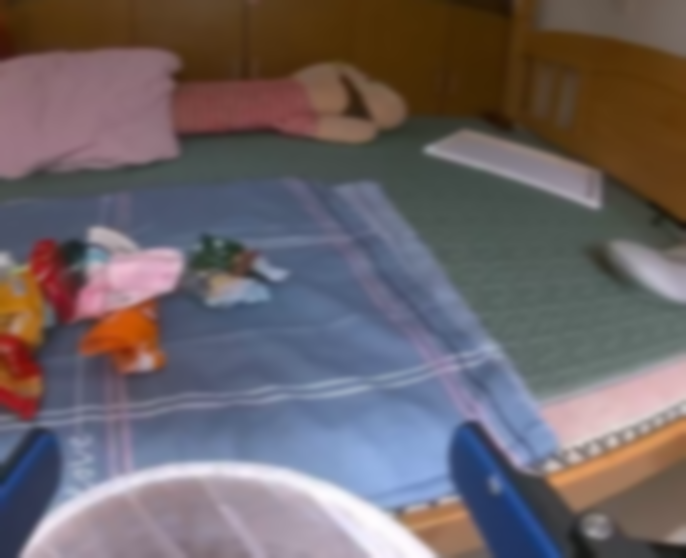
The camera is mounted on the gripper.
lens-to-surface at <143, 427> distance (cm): 37.3
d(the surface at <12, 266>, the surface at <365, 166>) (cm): 77.9
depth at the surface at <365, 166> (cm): 107.2
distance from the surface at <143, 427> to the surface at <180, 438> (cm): 3.7
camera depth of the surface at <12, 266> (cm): 53.5
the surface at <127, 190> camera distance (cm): 83.7
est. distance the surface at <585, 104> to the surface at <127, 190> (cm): 143.1
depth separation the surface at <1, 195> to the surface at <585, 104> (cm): 58.5
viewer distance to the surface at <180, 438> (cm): 37.2
